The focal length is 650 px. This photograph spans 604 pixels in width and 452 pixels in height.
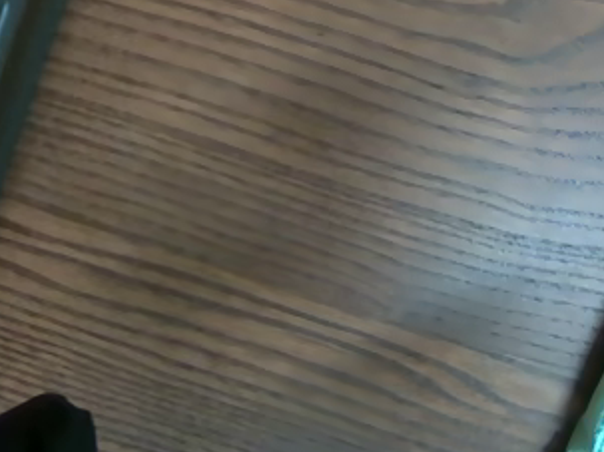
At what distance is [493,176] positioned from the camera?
8.18 inches

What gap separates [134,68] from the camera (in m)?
0.23

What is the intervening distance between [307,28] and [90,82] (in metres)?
0.08

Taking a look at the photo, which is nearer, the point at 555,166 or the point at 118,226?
the point at 555,166

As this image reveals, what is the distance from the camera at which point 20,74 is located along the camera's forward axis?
0.22 metres

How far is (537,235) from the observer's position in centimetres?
20.5

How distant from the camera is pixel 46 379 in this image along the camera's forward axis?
230 mm

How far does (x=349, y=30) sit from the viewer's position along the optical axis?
21.7cm

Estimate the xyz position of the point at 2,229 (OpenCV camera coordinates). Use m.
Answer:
(-0.099, 0.001, 0.234)

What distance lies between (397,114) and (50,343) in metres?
0.14

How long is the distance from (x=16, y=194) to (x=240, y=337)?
0.09 m

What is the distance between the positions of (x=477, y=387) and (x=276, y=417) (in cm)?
6.7

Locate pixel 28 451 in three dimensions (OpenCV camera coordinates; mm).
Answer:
(-35, 29, 90)

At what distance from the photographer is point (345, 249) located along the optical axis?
0.21 metres

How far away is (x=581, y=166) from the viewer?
0.666 feet

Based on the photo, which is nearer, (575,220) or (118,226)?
(575,220)

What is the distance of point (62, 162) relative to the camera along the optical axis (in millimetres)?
231

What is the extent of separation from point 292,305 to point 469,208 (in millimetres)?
67

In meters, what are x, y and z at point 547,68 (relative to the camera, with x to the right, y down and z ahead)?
(0.082, -0.053, 0.206)

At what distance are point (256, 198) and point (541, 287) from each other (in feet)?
0.32

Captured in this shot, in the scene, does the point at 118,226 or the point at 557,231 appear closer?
the point at 557,231
